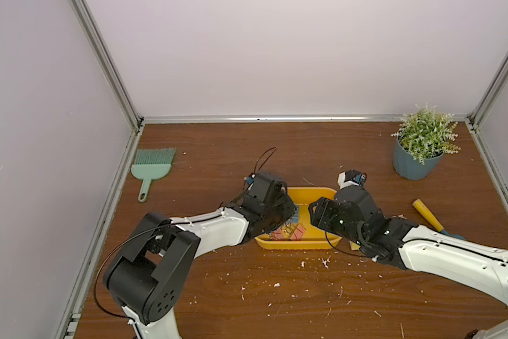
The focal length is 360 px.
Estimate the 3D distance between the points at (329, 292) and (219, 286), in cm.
26.8
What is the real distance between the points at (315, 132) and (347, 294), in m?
0.542
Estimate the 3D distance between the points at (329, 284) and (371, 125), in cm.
57.8
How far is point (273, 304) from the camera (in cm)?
84.6
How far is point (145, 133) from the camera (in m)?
1.227
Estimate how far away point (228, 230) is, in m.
0.637
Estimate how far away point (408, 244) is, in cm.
59.0
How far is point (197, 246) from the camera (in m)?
0.506
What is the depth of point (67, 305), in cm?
90.1
